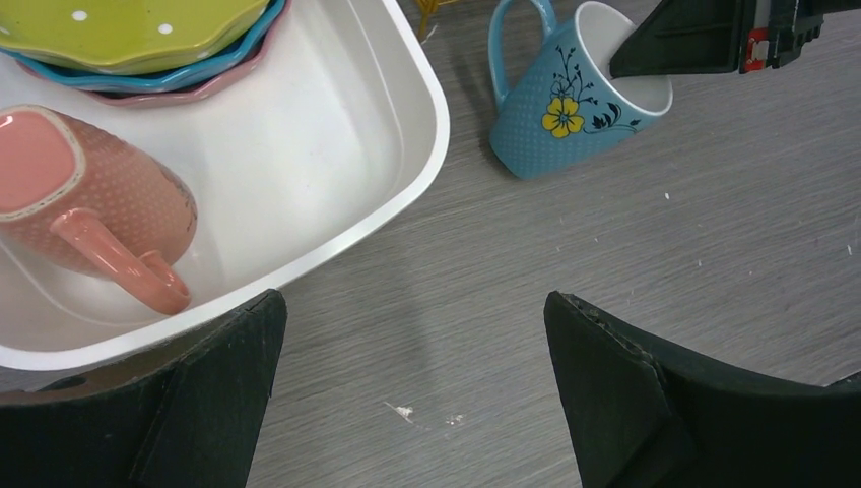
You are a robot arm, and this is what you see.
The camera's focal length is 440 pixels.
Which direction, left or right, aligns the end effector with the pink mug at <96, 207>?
Left
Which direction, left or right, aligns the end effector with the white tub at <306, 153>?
Left
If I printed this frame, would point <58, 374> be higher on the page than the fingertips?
No
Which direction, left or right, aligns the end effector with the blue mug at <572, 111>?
Right
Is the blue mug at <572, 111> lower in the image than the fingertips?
No
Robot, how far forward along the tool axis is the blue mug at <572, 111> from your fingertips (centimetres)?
14.3 cm
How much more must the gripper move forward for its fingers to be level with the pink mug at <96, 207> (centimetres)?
6.2 cm
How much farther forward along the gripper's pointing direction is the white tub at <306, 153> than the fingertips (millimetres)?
173 mm
